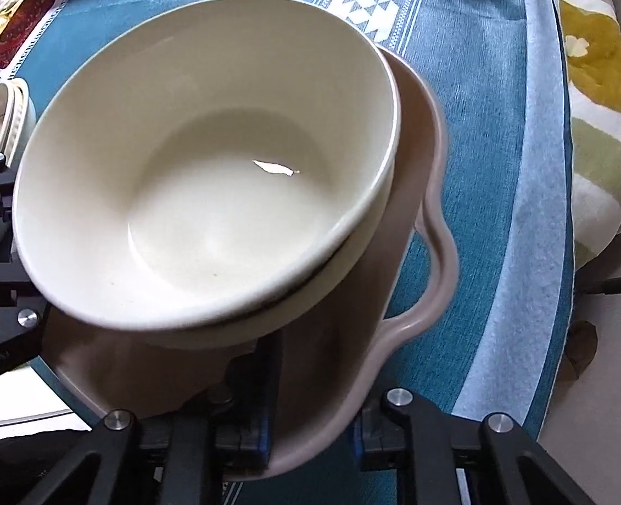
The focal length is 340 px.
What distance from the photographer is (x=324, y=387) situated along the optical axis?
0.087 metres

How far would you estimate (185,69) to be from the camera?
0.370 feet

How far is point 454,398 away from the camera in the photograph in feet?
0.418

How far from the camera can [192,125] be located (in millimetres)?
128

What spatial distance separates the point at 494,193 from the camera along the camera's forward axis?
0.462 ft

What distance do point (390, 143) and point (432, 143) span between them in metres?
0.026

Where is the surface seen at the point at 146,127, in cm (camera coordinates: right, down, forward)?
(-6.7, -5.1, 12.0)

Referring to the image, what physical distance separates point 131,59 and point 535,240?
17.2 cm

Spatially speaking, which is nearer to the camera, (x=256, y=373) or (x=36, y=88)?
(x=256, y=373)

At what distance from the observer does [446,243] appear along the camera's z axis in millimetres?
83

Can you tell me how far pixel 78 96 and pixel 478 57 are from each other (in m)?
0.200

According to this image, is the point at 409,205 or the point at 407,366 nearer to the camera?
the point at 409,205

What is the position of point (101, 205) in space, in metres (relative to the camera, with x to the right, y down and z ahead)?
(-0.081, -0.018, 0.113)

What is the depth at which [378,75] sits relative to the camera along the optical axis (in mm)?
80

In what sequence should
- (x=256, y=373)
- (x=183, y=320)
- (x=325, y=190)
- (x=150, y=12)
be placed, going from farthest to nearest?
(x=150, y=12), (x=325, y=190), (x=256, y=373), (x=183, y=320)

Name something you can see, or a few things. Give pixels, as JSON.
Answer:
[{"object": "floral blanket", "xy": [596, 52]}]

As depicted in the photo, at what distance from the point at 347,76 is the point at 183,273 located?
87 millimetres

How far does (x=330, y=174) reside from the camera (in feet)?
0.378
